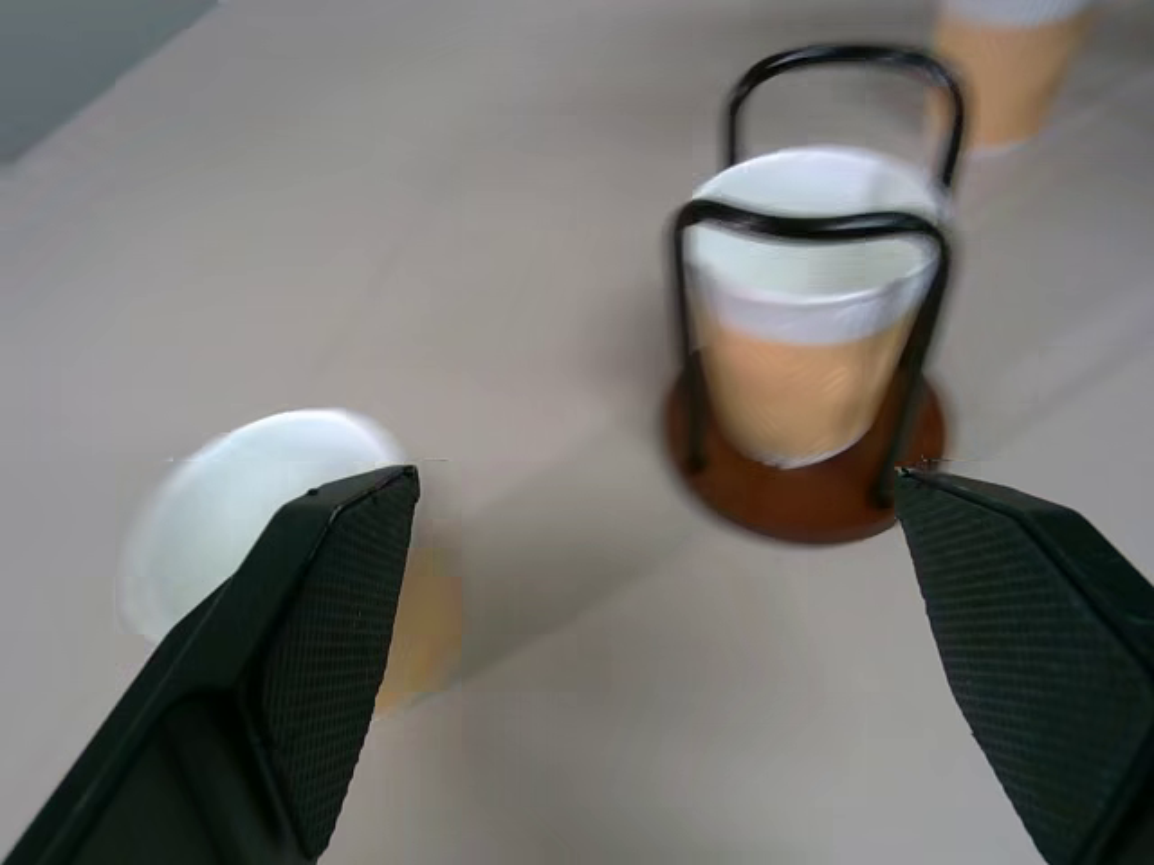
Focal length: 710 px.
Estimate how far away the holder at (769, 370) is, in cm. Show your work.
Real size: about 7.5 cm
Edge pixels: (680, 367), (922, 376)
Size in pixels = sqrt((922 - 680)^2 + (376 - 367)^2) = 242 px
Depth = focal length * real size / size in pixels = 710 * 7.5 / 242 = 22.0 cm
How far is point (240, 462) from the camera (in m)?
0.204
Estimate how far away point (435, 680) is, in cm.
24.4
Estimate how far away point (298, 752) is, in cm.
6.5
